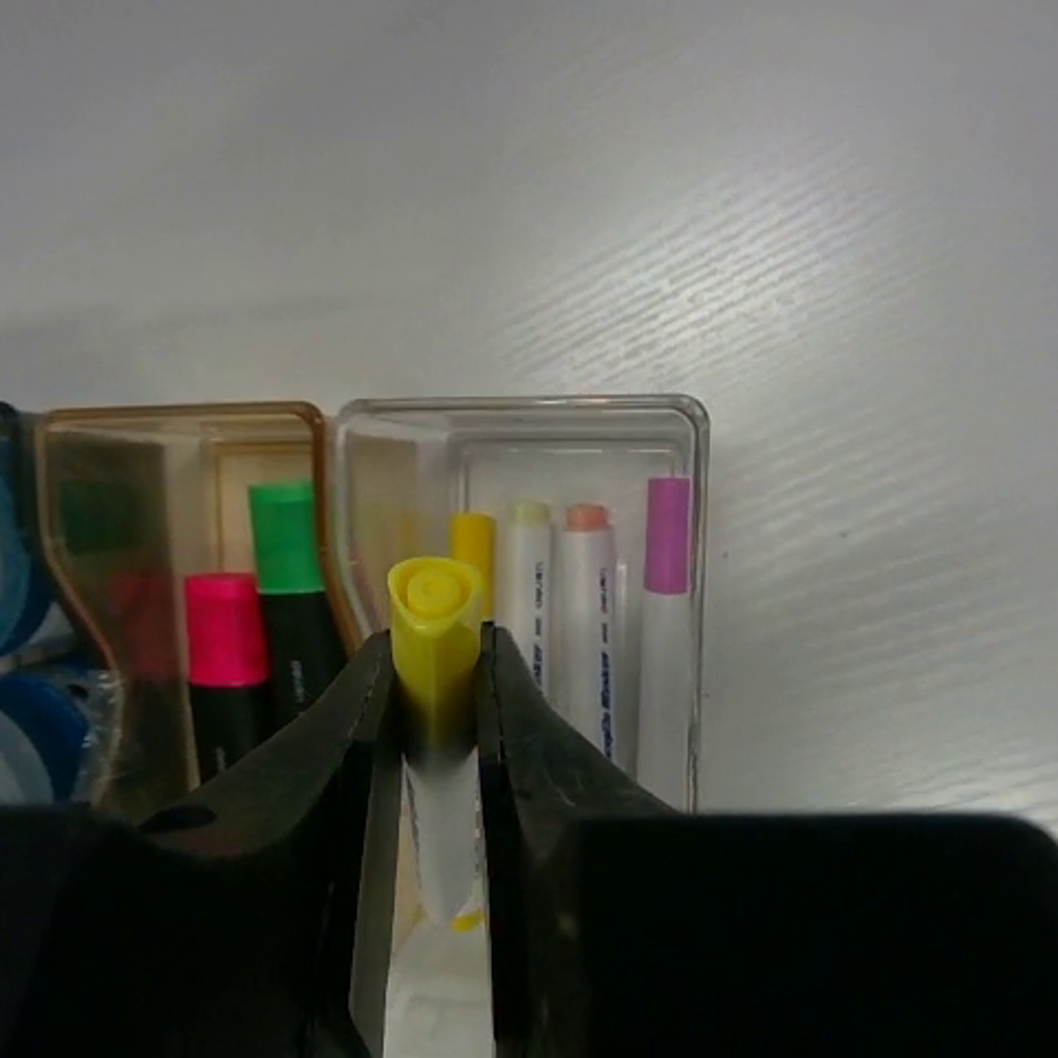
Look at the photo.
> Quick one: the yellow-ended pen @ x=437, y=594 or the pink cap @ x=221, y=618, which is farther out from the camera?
the pink cap
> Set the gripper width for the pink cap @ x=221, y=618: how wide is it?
approx. 2.3 centimeters
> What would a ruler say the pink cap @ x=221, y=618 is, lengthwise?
approx. 3.4 centimeters
